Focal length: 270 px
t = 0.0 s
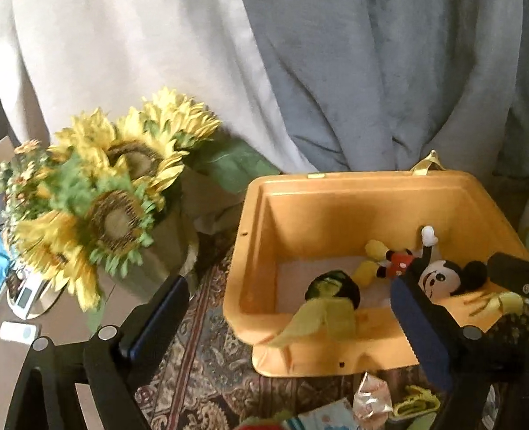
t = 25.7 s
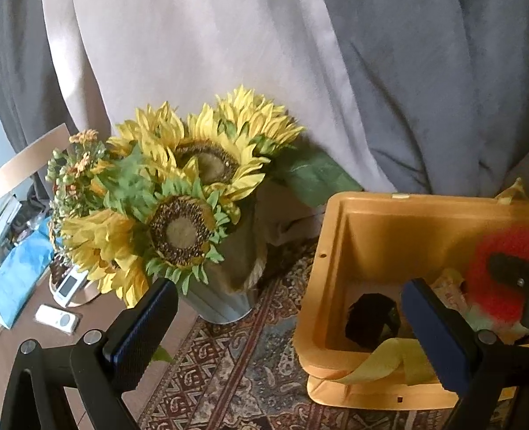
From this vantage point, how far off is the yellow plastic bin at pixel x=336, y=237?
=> 248mm, roughly.
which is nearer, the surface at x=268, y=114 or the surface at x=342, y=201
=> The surface at x=268, y=114, I think.
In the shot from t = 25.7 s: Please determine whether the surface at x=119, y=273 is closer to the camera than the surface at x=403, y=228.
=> yes
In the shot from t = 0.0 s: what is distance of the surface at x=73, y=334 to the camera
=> It's about 331mm away.
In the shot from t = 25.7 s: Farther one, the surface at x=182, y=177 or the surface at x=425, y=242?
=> It's the surface at x=425, y=242.
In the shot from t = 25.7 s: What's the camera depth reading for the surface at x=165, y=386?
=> Estimated at 279mm.
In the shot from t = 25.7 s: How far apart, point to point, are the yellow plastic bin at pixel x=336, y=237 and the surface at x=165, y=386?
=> They're about 281mm apart.
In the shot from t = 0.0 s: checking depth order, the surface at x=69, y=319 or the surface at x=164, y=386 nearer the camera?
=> The surface at x=164, y=386, by the look of it.
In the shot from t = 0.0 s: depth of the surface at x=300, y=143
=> About 417mm from the camera.
